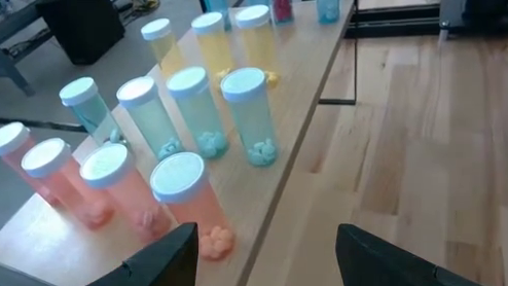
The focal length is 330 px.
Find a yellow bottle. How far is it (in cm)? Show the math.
Position in the image: (208, 24)
Edge pixels: (202, 53), (228, 44)
Span in the image = sqrt((228 - 202)^2 + (53 - 44)^2) = 28 px
Real span ≈ 2.3 cm
Depth = focal length * real span / span in the image = 330 * 2.3 / 28 = 27.1 cm
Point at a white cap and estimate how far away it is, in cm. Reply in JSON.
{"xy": [9, 137], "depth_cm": 21.6}
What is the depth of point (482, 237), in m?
0.30
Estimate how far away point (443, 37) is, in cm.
51.6
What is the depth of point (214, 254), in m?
0.18
